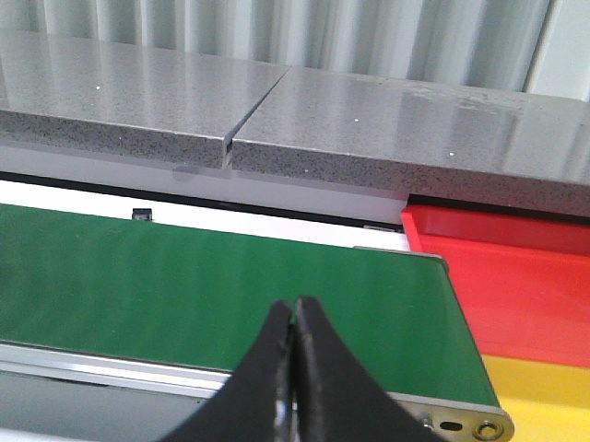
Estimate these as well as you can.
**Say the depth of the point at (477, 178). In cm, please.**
About 50.8 centimeters

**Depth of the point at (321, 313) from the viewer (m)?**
About 0.104 meters

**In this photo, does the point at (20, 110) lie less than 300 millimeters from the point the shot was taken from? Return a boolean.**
False

